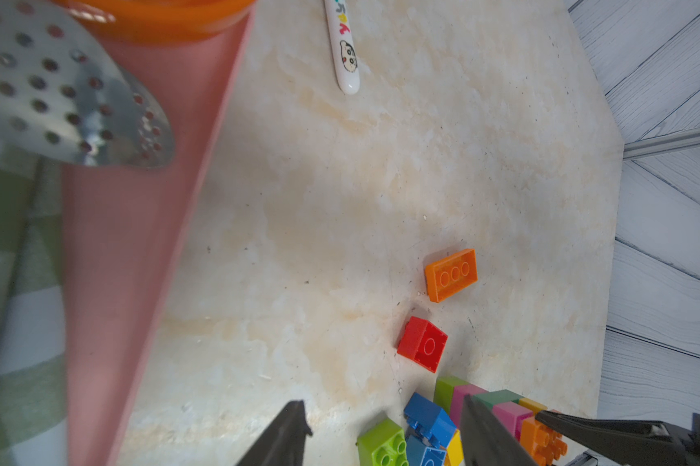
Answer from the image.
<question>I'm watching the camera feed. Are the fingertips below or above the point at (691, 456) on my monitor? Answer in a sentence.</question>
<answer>In the picture, the fingertips are above the point at (691, 456).</answer>
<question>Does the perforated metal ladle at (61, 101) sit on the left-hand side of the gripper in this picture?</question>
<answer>Yes.</answer>
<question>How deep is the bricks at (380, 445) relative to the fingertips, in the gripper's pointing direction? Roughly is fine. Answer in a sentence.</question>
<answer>Counting only the direction the gripper points, the bricks at (380, 445) is ahead of the jaw tips by 6 centimeters.</answer>
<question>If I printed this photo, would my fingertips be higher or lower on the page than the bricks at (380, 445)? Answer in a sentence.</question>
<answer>The fingertips are higher in the photo.</answer>
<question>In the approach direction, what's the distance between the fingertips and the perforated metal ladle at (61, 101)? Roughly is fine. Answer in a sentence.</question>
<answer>The along-axis distance from the fingertips to the perforated metal ladle at (61, 101) works out to 2 centimeters.</answer>
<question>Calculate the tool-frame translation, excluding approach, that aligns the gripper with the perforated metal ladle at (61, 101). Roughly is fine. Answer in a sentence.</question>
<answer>The alignment correction needed for the perforated metal ladle at (61, 101) in the tool frame is 8 centimeters left and 9 centimeters up.</answer>
